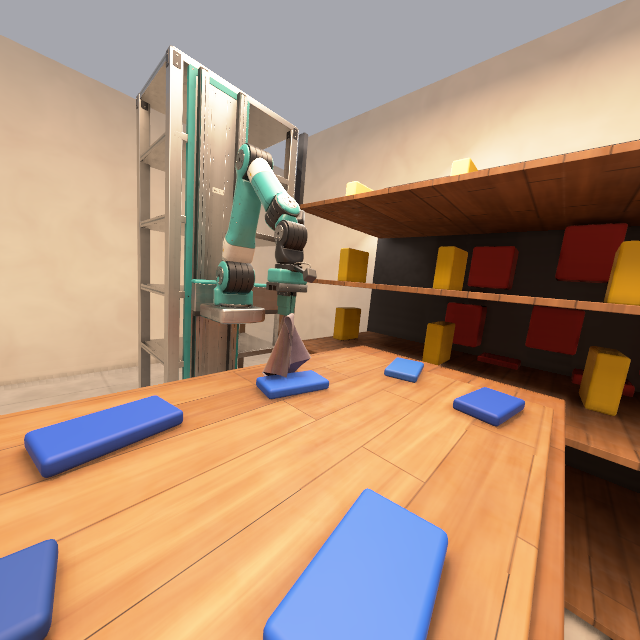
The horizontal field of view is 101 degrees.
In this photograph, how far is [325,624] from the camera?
19.5 centimetres

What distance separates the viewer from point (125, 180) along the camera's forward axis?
231.6cm

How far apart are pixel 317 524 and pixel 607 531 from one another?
1.636 m

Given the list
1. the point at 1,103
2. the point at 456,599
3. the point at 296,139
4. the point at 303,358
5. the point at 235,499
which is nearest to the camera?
the point at 456,599

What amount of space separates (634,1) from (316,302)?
9.062ft

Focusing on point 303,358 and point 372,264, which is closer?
point 303,358

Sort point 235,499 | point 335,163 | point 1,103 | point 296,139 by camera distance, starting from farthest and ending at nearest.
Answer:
point 335,163 → point 1,103 → point 296,139 → point 235,499

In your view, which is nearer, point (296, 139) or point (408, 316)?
point (296, 139)

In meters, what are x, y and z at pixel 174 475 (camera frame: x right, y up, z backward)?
(-0.196, -0.210, -0.356)

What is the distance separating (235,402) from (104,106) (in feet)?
9.614

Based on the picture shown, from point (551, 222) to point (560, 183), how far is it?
0.607m

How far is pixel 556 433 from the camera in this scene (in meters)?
0.599

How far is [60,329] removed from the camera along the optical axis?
2.170m

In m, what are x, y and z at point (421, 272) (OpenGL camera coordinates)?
(0.816, 0.382, -2.120)

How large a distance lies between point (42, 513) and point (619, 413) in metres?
1.713

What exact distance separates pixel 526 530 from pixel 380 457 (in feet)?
0.628

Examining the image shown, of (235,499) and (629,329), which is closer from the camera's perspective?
(235,499)

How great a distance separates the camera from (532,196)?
109.6cm

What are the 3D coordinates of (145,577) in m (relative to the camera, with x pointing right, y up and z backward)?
(-0.157, -0.231, -0.237)

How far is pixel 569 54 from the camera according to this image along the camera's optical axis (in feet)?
5.056

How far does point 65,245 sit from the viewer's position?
211.1 cm

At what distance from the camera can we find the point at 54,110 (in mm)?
1954

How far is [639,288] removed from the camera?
961mm
